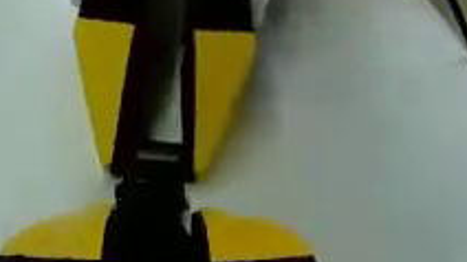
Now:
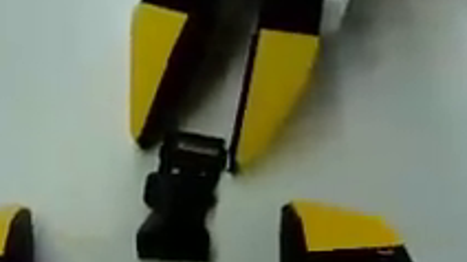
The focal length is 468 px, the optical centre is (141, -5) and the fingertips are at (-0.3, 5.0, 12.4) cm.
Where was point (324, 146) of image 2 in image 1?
[265, 148]
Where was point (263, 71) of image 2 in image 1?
[204, 75]
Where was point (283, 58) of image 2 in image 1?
[220, 59]
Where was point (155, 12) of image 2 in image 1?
[97, 25]
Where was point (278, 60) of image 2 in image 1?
[216, 62]
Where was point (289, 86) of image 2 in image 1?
[230, 89]
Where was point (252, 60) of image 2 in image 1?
[189, 64]
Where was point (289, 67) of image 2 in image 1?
[228, 68]
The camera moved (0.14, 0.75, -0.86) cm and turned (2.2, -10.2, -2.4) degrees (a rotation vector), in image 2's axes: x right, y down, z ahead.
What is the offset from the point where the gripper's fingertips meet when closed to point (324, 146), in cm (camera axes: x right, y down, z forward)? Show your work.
In image 1: (265, 148)
Lens distortion: too large to triangulate
Depth by eye ≈ 15.6 cm
Right of the camera ≈ 6.7 cm
Down from the camera ≈ 5.5 cm
Offset = (right, down, depth) - fingertips = (6.7, 5.5, 15.6) - (-0.3, 5.0, 12.4) = (7.0, 0.5, 3.2) cm
Is that point where the fingertips would close? no
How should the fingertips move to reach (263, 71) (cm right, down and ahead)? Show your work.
In image 1: (204, 75)
Lens distortion: small
Without the rotation = (204, 75) rotated by (-2.2, 10.2, 2.4) degrees = (289, 102)
Disparity in y = 102 - 71 = 31 px
Pixels from centre = 102 - (-5) = 107 px
Depth = (focal length × move down - pixels from centre × move ahead) / disparity = (468 × 0.75 - 107 × (-0.86)) / 31 = (351 - (-92.02)) / 31 = 443.02 / 31 = 14.3 cm
Right of the camera = (x - centre x) × depth / focal length = (263 - 141) × 14.3 / 468 = 3.7 cm
Down from the camera = (y - centre y) × depth / focal length = (71 - (-5)) × 14.3 / 468 = 2.3 cm
Offset = (right, down, depth) - fingertips = (3.7, 2.3, 14.3) - (-0.3, 5.0, 12.4) = (4.0, -2.7, 1.9) cm
Is that point where the fingertips would close? no
